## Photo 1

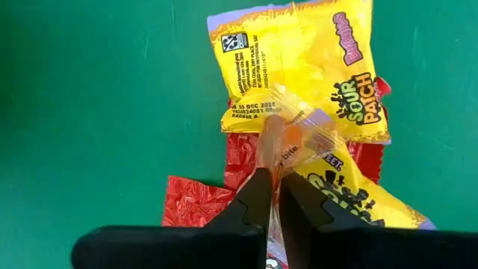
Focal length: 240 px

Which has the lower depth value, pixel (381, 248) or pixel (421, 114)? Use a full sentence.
Between pixel (381, 248) and pixel (421, 114), the one that comes first in depth is pixel (381, 248).
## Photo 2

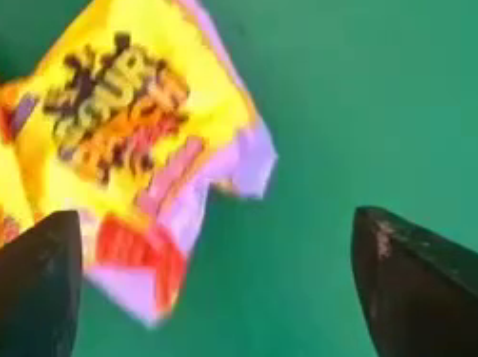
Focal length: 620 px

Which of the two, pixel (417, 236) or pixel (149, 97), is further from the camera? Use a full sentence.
Comparing pixel (417, 236) with pixel (149, 97), the object at greater depth is pixel (149, 97).
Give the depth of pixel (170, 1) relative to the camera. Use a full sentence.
The range from the camera to pixel (170, 1) is 0.166 m.
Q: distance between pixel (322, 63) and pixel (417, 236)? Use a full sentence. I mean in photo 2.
The distance of pixel (322, 63) from pixel (417, 236) is about 0.094 m.
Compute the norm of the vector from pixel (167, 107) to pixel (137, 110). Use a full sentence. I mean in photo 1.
The segment joining pixel (167, 107) and pixel (137, 110) has a length of 0.018 m.
